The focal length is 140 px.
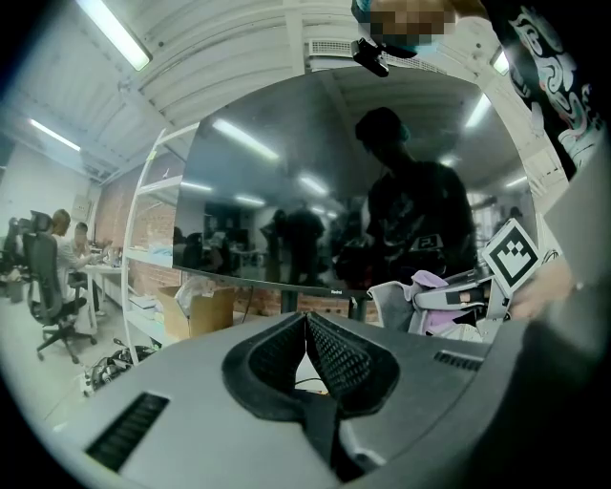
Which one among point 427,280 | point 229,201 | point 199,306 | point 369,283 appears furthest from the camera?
point 199,306

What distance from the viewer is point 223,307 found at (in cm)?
75.6

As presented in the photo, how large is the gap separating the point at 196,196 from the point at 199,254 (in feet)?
0.72

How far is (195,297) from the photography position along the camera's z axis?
0.55m

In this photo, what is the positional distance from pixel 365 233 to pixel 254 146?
16.46 inches

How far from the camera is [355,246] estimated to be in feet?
0.97

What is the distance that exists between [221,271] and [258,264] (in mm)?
133

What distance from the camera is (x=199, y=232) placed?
427 millimetres

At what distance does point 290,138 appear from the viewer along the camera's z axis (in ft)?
1.20

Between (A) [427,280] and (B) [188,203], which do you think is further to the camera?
(B) [188,203]

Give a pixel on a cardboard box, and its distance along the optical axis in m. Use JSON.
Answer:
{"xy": [205, 310], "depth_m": 0.603}

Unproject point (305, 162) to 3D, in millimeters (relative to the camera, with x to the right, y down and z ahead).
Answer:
(2, -204, 346)

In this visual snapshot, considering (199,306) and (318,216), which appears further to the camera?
(199,306)

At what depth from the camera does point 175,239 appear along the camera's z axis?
1.539 feet

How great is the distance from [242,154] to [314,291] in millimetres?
463

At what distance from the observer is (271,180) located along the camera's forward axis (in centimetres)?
36.7

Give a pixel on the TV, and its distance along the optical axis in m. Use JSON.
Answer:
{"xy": [315, 211], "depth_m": 0.328}

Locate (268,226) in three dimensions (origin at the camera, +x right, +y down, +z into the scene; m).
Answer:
(-0.089, -0.037, 0.356)

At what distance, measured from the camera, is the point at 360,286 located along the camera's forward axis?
0.934 feet
